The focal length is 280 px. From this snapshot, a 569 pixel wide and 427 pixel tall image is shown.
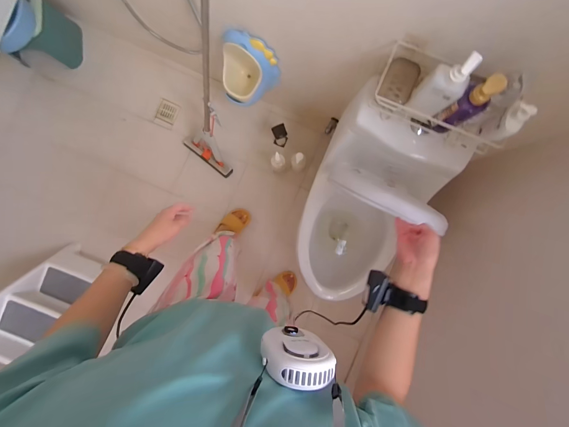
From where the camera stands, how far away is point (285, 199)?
1.41m

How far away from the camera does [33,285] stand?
114.1 centimetres

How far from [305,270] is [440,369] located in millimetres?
478

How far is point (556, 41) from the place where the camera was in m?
0.54

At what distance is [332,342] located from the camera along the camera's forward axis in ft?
3.40

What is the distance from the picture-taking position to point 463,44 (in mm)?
708

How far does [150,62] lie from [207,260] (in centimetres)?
116.0

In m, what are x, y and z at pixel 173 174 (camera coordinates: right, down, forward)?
(-0.549, -0.191, 1.382)

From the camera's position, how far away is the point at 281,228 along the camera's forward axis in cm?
141.7

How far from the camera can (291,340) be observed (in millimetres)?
356

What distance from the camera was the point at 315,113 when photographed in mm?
1267

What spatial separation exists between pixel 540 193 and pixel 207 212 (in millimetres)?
1202

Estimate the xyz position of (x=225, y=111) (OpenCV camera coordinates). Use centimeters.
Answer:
(-26.6, -45.6, 125.3)

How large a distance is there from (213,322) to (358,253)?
36.29 inches

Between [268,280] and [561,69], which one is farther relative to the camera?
[268,280]

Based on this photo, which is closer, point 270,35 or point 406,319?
point 406,319

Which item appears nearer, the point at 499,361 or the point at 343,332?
the point at 499,361

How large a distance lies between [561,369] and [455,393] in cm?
28.6

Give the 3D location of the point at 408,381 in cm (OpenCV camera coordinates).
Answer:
(19.6, 26.5, 44.1)

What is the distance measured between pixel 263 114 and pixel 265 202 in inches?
16.63

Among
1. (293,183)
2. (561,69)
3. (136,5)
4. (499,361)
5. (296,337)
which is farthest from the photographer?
(293,183)

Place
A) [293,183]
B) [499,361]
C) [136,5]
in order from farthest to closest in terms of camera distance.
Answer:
[293,183], [136,5], [499,361]

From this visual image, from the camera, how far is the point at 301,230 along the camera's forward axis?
3.381 feet
